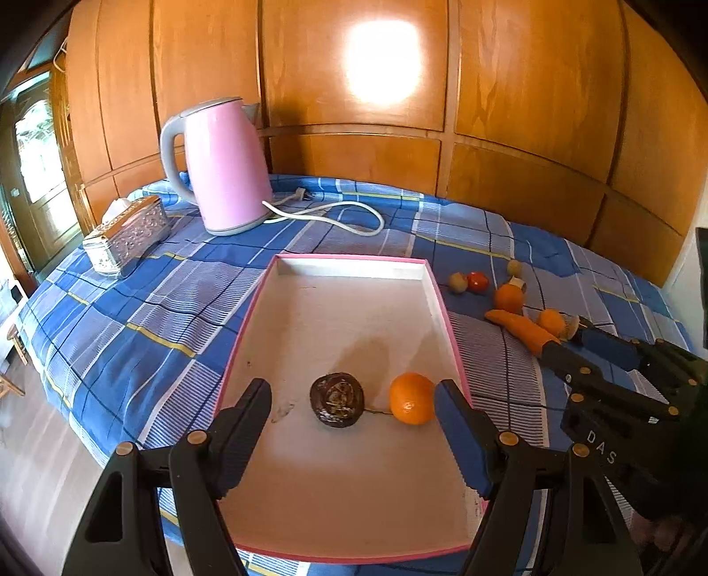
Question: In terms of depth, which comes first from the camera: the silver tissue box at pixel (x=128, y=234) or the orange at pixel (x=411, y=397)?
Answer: The orange is nearer.

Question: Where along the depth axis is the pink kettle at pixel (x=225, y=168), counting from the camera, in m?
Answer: I'd estimate 0.365 meters.

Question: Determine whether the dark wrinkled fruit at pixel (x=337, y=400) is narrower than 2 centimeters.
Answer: No.

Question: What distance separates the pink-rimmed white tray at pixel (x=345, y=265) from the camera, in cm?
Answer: Somewhere near 32.5 centimeters.

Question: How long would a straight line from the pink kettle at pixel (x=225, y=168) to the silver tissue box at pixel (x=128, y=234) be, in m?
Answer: Roughly 0.223 meters.

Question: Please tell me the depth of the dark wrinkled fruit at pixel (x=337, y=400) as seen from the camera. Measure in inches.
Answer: Around 7.5 inches.

